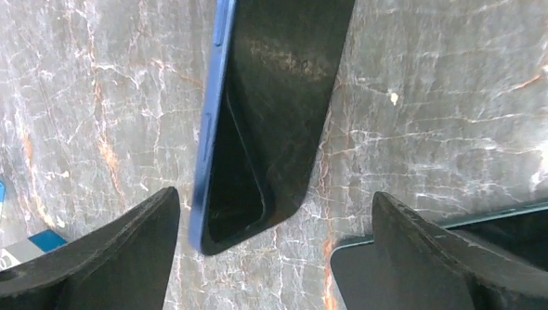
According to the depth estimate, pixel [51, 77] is 0.29 m from the camera.
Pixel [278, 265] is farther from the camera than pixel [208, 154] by 0.09 m.
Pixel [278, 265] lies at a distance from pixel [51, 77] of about 0.21 m.
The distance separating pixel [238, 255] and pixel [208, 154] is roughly 0.12 m.
